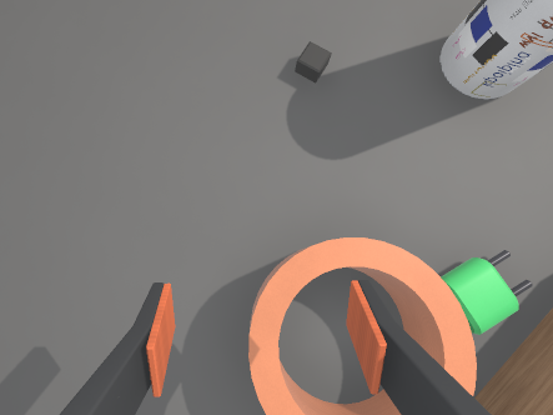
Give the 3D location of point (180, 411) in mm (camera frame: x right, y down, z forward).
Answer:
(-56, 116, 223)

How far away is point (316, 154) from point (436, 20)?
0.13 m

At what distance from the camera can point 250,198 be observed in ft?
0.80

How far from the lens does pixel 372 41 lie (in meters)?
0.26

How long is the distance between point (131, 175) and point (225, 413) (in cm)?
15.3

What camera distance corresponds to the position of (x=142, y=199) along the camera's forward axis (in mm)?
239

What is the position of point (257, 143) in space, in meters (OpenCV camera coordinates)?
(-0.013, -0.043, 0.248)

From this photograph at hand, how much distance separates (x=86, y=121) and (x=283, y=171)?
5.45 inches

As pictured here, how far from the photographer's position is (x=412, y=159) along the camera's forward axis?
252 millimetres

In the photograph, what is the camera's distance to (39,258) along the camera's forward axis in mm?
230

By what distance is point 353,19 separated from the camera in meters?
0.27

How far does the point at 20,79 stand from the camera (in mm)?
246

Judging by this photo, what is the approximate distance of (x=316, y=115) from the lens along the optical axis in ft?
0.83

